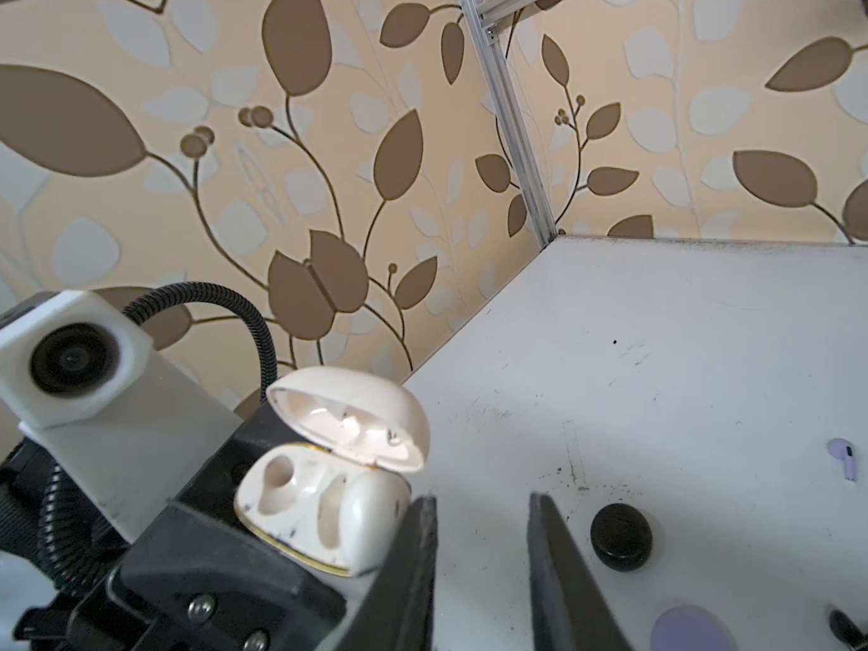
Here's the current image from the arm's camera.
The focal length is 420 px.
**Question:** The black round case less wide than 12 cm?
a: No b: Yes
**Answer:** b

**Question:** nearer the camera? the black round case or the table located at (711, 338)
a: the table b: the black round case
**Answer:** b

